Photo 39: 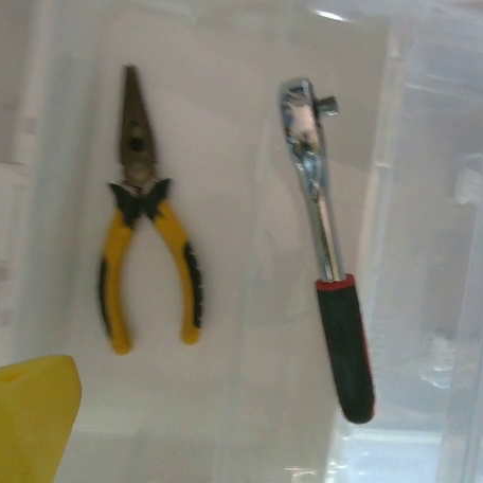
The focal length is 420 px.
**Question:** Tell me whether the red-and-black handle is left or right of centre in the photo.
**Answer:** right

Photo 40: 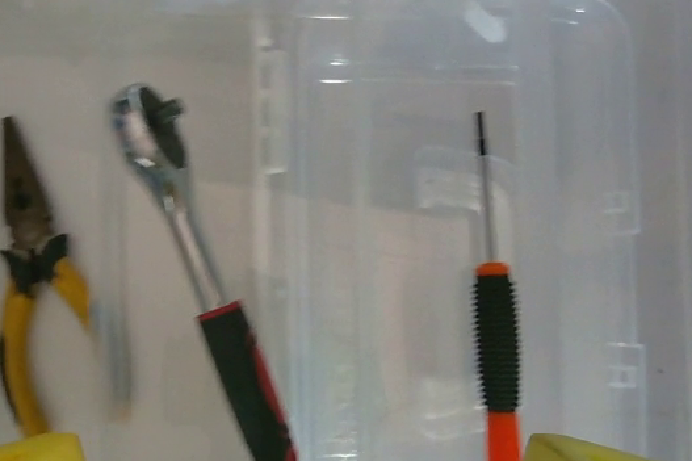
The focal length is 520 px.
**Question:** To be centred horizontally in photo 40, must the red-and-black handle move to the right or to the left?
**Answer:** right

